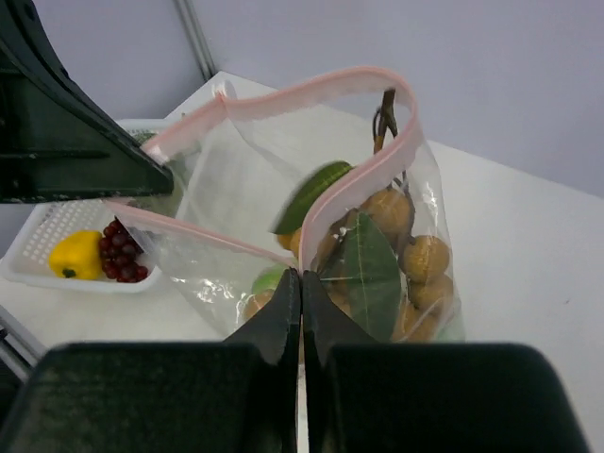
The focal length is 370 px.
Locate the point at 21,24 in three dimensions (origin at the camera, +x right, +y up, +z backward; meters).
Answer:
(-0.139, 0.101, -0.178)

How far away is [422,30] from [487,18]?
0.097 m

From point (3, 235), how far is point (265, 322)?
864 millimetres

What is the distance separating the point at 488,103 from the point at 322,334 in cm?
64.5

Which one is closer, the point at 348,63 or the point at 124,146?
the point at 124,146

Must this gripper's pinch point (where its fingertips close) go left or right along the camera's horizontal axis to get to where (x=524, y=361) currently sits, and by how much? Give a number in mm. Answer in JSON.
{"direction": "right", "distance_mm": 22}

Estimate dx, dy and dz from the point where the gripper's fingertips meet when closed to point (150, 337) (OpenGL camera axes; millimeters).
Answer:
(-241, -148, -425)

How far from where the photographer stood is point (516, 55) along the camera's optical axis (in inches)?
20.69

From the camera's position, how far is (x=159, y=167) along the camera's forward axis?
0.670 feet

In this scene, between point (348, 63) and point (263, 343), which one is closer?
point (263, 343)

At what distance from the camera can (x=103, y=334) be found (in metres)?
0.585

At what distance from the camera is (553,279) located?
55.0 cm

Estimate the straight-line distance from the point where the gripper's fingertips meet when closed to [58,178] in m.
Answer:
0.141

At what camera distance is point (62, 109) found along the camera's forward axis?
17.9 cm

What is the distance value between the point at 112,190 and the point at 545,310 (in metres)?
0.574

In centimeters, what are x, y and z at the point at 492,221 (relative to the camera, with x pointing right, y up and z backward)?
(31.2, 1.6, -61.5)

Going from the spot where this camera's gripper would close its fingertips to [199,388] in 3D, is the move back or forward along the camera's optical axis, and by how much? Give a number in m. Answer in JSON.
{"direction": "back", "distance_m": 0.117}

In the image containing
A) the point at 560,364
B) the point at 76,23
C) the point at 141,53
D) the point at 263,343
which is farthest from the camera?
the point at 141,53

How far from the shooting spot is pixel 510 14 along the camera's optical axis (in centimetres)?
49.1

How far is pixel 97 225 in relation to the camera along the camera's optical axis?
700 mm

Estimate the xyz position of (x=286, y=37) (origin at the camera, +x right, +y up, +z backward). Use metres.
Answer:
(-0.039, 0.389, -0.739)

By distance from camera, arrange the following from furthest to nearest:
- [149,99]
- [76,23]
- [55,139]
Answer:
[149,99] > [76,23] > [55,139]

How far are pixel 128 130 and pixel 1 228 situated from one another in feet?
1.048

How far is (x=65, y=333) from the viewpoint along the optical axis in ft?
1.950

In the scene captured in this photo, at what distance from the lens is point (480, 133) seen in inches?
25.90

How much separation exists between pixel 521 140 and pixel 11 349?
2.995ft

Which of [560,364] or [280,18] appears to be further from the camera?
[280,18]
